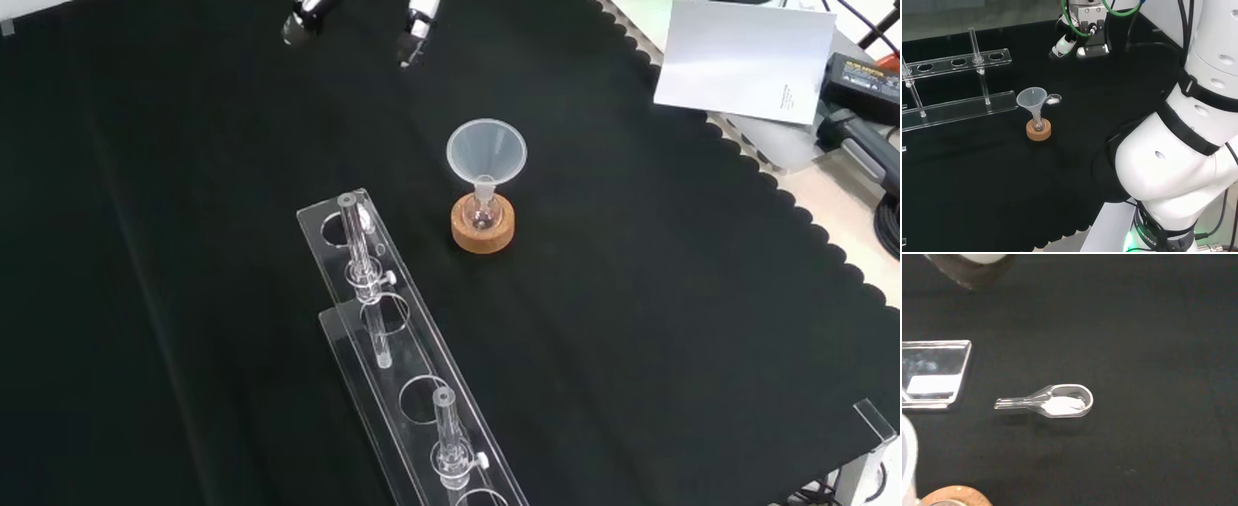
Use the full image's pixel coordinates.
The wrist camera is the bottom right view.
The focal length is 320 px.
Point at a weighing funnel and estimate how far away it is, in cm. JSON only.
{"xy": [1059, 402], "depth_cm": 35.3}
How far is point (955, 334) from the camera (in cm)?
43.9
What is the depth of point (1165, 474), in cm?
30.9
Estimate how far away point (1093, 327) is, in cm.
43.4
